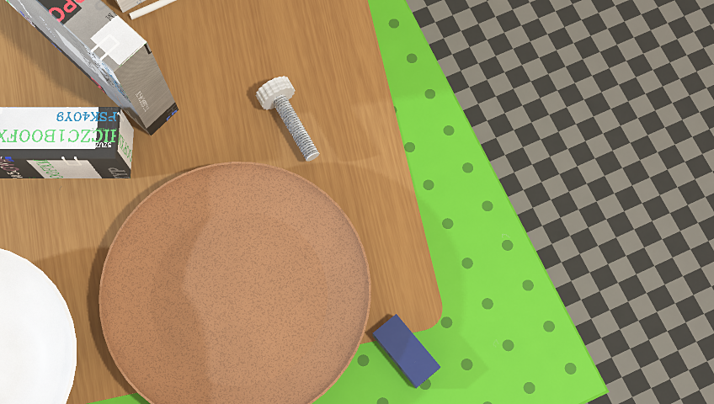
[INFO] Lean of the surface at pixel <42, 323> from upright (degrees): 55
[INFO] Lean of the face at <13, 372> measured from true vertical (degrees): 90
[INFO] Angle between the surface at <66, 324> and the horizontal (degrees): 58
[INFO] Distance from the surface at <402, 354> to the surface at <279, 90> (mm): 219
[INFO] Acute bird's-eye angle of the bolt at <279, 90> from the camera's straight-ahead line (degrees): 31
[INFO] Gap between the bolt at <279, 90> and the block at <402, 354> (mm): 135
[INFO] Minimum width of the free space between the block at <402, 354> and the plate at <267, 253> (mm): 11
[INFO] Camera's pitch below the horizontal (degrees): 74
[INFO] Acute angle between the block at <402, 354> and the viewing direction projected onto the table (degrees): 41
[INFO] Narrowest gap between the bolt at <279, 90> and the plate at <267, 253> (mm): 18
